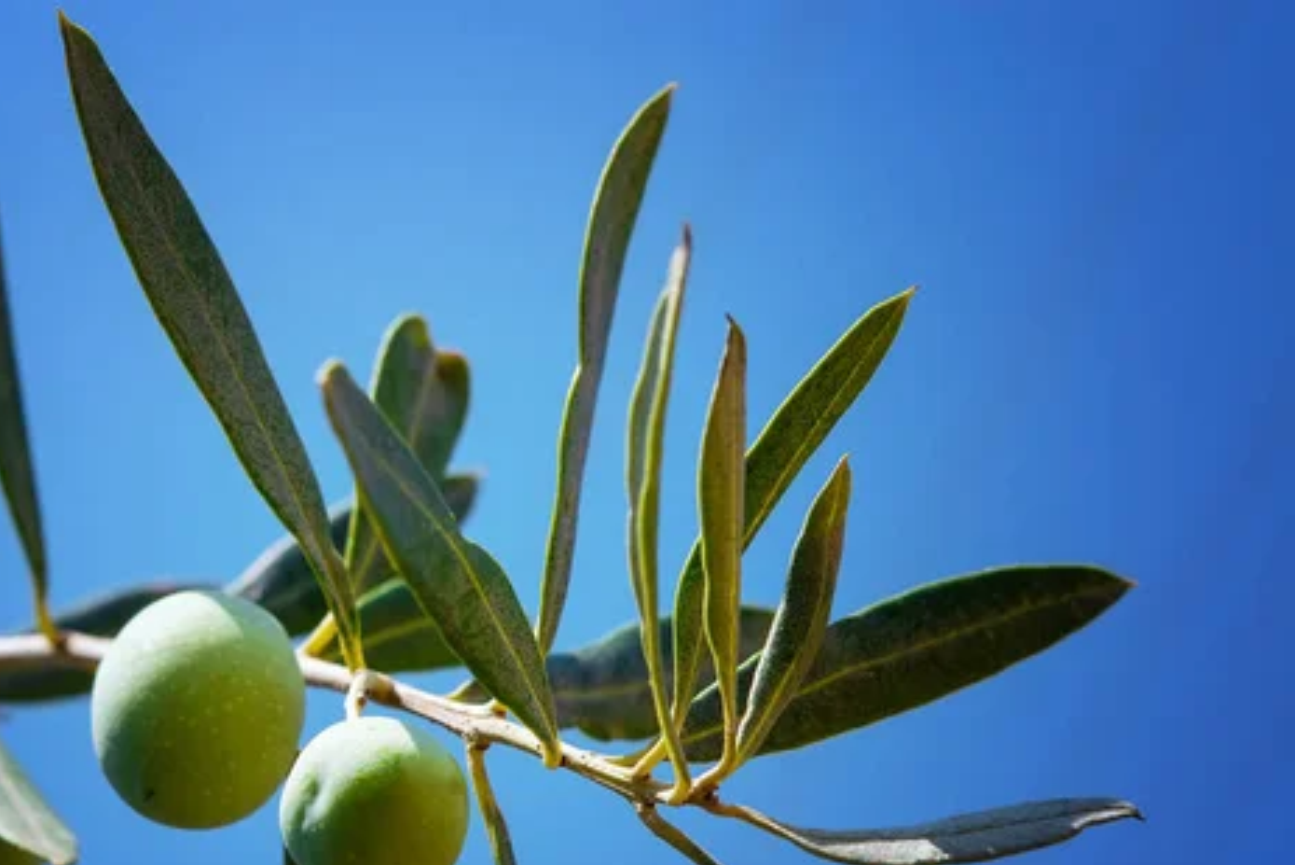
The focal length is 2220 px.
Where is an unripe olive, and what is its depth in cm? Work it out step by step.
Pixel: (197, 709)
Opposite edges: (174, 827), (219, 592)
Size in pixels = sqrt((219 - 174)**2 + (827 - 592)**2) = 239 px
Real size ~ 2.0 cm
Distance = focal length * real size / size in pixels = 2220 * 2.0 / 239 = 18.6 cm
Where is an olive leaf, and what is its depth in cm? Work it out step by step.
Pixel: (205, 317)
Opposite edges: (60, 20), (356, 664)
Size in pixels = sqrt((356 - 60)**2 + (664 - 20)**2) = 709 px
Real size ~ 5.8 cm
Distance = focal length * real size / size in pixels = 2220 * 5.8 / 709 = 18.2 cm
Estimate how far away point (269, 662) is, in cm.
18.8
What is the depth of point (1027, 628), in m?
0.18
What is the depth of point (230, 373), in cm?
18.6
